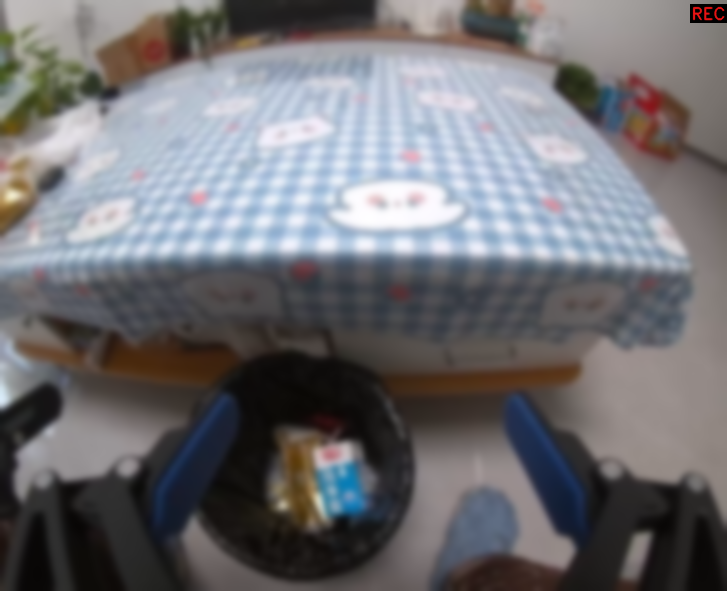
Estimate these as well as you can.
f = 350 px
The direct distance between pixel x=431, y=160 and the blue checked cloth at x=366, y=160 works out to 7 centimetres.
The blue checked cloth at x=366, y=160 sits 35 centimetres from the camera.
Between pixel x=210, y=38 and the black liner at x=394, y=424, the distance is 181 centimetres.
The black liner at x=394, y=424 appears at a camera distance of 38 centimetres.
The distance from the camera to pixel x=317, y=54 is 129 centimetres.
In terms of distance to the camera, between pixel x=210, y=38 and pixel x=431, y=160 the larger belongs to pixel x=210, y=38.
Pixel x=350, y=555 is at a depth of 29 centimetres.
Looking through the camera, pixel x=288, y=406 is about 50 centimetres away.
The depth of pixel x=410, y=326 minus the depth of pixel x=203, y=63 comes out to -93 centimetres.
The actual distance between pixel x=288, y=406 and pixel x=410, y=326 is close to 26 centimetres.
